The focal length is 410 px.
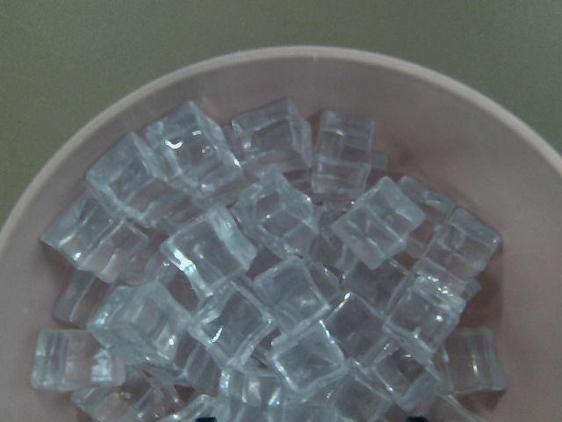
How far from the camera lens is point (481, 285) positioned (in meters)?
0.164

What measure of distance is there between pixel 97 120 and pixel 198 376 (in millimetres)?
99

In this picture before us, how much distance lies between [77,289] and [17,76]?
147 mm

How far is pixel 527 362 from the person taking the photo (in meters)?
0.152

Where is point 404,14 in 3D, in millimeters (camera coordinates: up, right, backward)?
(105, 65, -215)

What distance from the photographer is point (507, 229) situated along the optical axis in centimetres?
14.8

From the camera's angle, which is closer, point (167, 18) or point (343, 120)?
point (343, 120)

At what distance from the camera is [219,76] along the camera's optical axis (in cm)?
12.6

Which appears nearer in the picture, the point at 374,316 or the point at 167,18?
the point at 374,316

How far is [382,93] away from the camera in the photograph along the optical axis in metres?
0.133

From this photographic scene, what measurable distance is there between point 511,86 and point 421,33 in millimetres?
53

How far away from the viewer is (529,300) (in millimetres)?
150

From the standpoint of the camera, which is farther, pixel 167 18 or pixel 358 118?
pixel 167 18

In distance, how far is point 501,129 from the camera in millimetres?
118

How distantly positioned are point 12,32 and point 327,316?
9.13 inches

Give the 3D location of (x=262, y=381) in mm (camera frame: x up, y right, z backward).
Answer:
(-61, -7, -150)

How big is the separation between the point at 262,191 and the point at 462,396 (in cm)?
11.3

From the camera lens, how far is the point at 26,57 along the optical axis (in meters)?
0.227

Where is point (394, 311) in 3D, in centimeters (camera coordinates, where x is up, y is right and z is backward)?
(-3.7, 4.3, -15.6)

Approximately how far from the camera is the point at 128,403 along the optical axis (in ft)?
0.516

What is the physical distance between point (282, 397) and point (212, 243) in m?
0.062
